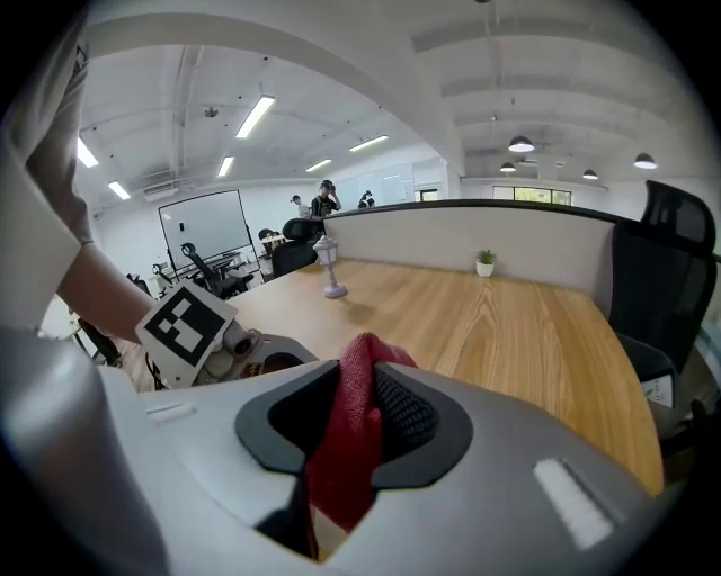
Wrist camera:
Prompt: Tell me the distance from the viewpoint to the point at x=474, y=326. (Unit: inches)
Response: 13

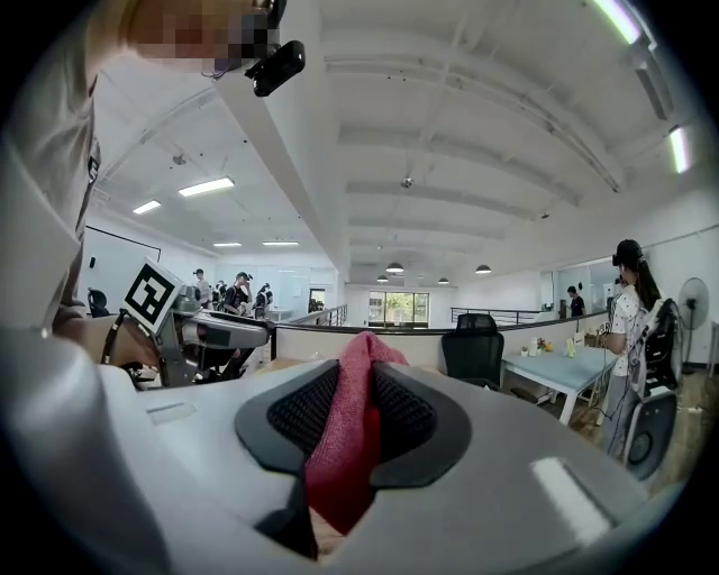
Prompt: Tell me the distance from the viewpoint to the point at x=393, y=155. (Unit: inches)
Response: 99

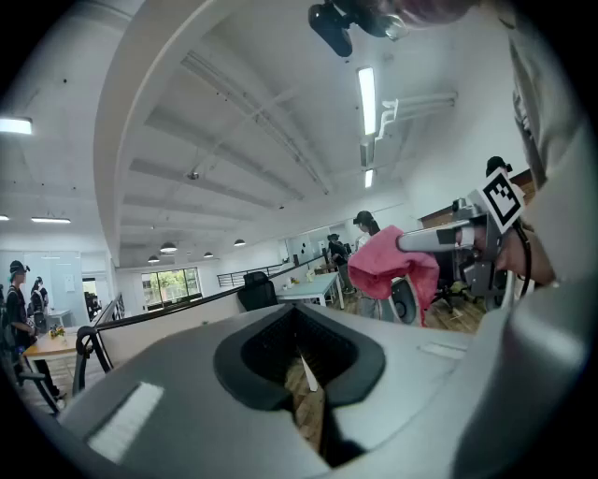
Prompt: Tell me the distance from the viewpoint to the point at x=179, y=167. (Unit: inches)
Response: 100

